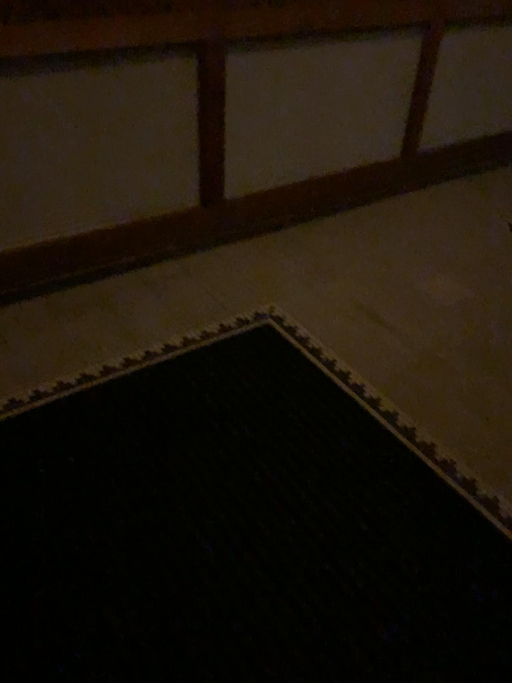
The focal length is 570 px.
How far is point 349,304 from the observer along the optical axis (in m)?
2.34

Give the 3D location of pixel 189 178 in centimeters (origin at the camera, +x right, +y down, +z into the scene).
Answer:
(-29, -68, 249)

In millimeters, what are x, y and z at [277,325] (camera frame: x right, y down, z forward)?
(87, -34, 2207)

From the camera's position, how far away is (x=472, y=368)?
2.06m

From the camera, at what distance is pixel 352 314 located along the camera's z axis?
228cm

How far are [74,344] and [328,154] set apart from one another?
64.5 inches

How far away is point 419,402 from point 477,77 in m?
2.32

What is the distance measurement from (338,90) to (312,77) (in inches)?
7.5

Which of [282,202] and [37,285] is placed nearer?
[37,285]

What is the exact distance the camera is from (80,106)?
6.79 ft

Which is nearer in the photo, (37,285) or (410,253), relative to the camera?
(37,285)

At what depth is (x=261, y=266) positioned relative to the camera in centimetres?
256

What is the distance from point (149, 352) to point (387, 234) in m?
1.44

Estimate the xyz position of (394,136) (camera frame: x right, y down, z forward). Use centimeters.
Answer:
(76, -108, 309)

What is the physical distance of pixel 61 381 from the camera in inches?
74.8

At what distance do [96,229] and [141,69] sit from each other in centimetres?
65

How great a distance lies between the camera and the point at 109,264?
2453 millimetres

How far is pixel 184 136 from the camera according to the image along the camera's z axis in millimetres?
2365

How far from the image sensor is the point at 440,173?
3398mm

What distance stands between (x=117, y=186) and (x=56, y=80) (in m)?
0.46
